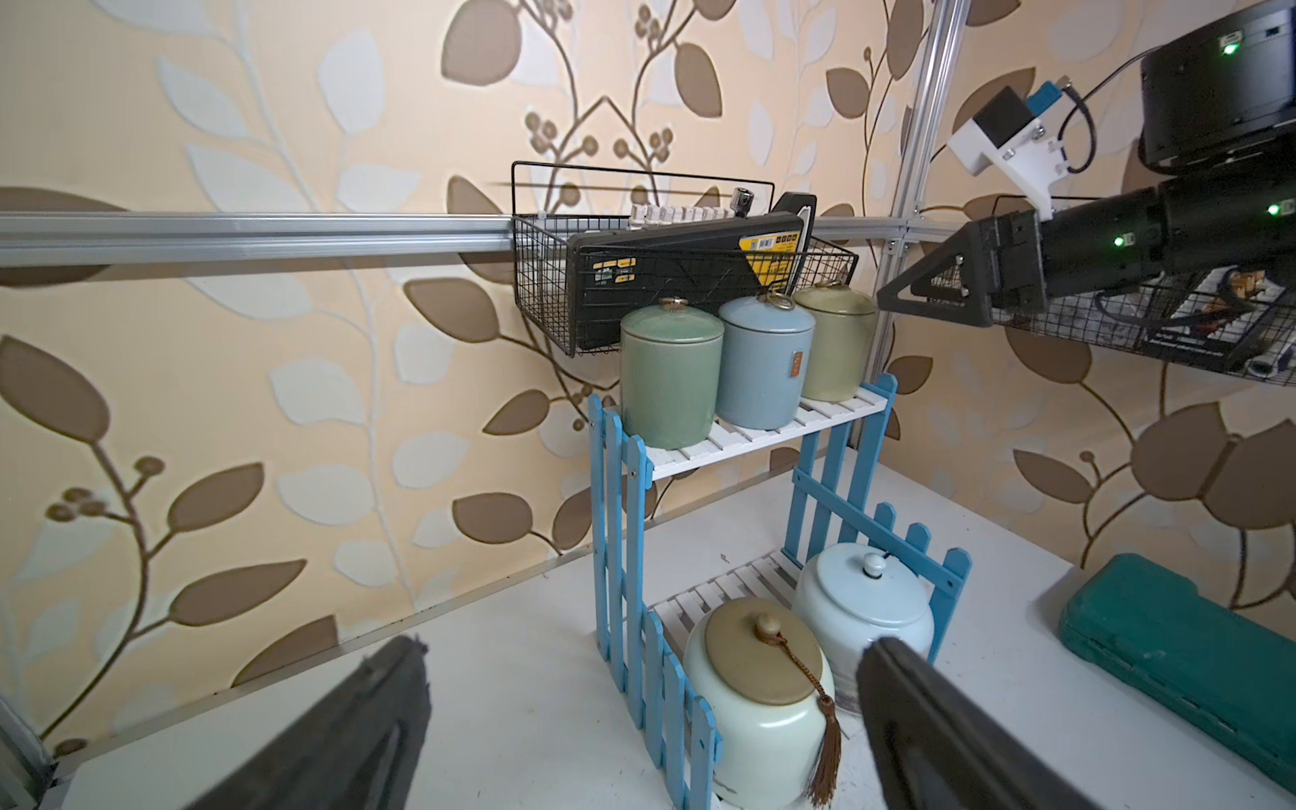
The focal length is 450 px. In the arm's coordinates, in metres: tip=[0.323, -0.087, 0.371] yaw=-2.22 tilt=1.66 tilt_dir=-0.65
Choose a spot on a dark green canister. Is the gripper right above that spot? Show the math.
Dark green canister: pixel (672, 339)
Where the gripper would land: below the image
Error right in the image ≈ 0.018 m
Error up in the image ≈ 0.239 m
Image right, in the arm's axes = (cos(yaw), sin(yaw)) = (cos(-2.22), sin(-2.22)) = (-0.605, -0.797)
Image up, in the arm's axes = (-sin(yaw), cos(yaw)) = (0.797, -0.605)
Move = error right × image right + error up × image up = 0.018 × (-0.605, -0.797) + 0.239 × (0.797, -0.605) = (0.180, -0.159) m
Goal = tip + move = (0.323, -0.087) + (0.180, -0.159) = (0.503, -0.246) m
Length of the move = √(0.180² + (-0.159)²) = 0.240 m
Lined up (within 0.02 m)? 0.240 ≥ 0.02, so no
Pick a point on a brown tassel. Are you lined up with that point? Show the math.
Brown tassel: pixel (825, 780)
Where the gripper would land: below the image
Error right in the image ≈ 0.146 m
Error up in the image ≈ 0.158 m
Image right, in the arm's axes = (cos(yaw), sin(yaw)) = (cos(-2.22), sin(-2.22)) = (-0.605, -0.797)
Image up, in the arm's axes = (-sin(yaw), cos(yaw)) = (0.797, -0.605)
Move = error right × image right + error up × image up = 0.146 × (-0.605, -0.797) + 0.158 × (0.797, -0.605) = (0.038, -0.212) m
Goal = tip + move = (0.323, -0.087) + (0.038, -0.212) = (0.361, -0.299) m
Length of the move = √(0.038² + (-0.212)²) = 0.215 m
Lined up (within 0.02 m)? 0.215 ≥ 0.02, so no
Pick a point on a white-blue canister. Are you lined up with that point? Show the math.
White-blue canister: pixel (767, 325)
Where the gripper would land: below the image
Error right in the image ≈ 0.094 m
Error up in the image ≈ 0.278 m
Image right, in the arm's axes = (cos(yaw), sin(yaw)) = (cos(-2.22), sin(-2.22)) = (-0.605, -0.797)
Image up, in the arm's axes = (-sin(yaw), cos(yaw)) = (0.797, -0.605)
Move = error right × image right + error up × image up = 0.094 × (-0.605, -0.797) + 0.278 × (0.797, -0.605) = (0.165, -0.243) m
Goal = tip + move = (0.323, -0.087) + (0.165, -0.243) = (0.488, -0.330) m
Length of the move = √(0.165² + (-0.243)²) = 0.294 m
Lined up (within 0.02 m)? 0.294 ≥ 0.02, so no
